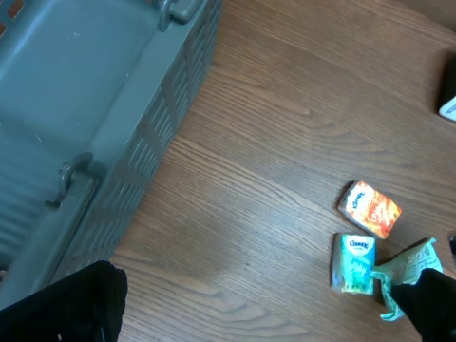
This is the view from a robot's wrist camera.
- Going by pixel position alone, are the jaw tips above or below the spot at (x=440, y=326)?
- Above.
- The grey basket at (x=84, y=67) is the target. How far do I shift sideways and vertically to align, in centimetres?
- Left 23.7 cm, up 1.9 cm.
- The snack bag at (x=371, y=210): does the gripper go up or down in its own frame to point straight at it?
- Down.
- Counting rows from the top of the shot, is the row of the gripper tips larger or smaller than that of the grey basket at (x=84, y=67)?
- Larger.
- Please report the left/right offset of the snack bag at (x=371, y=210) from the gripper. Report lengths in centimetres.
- Right 14.1 cm.
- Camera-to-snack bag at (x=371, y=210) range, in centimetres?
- 42.1 cm.
